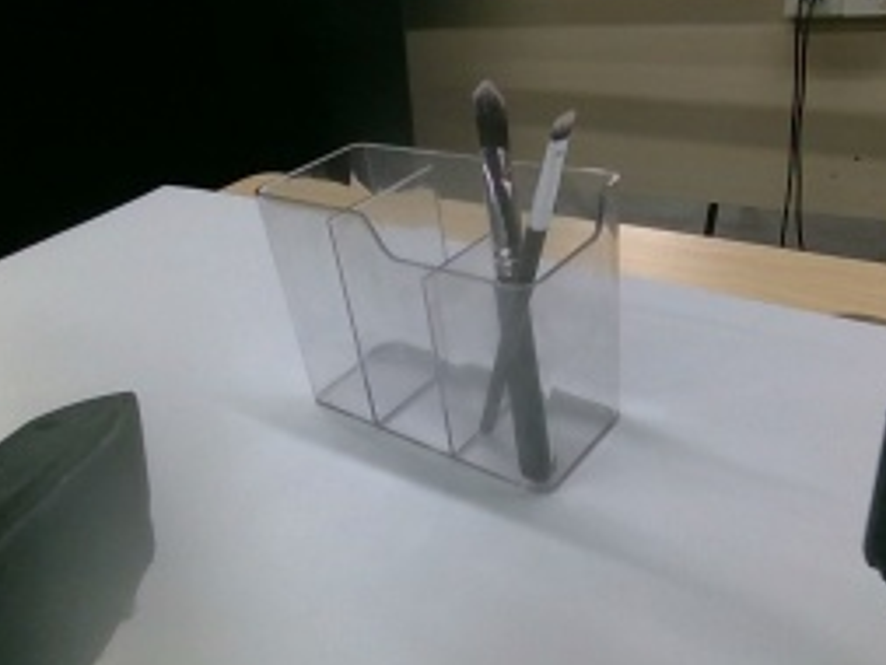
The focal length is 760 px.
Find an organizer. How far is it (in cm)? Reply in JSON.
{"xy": [471, 362], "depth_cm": 25.7}
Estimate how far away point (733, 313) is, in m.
0.353
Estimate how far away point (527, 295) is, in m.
0.227
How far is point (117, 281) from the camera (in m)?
0.490
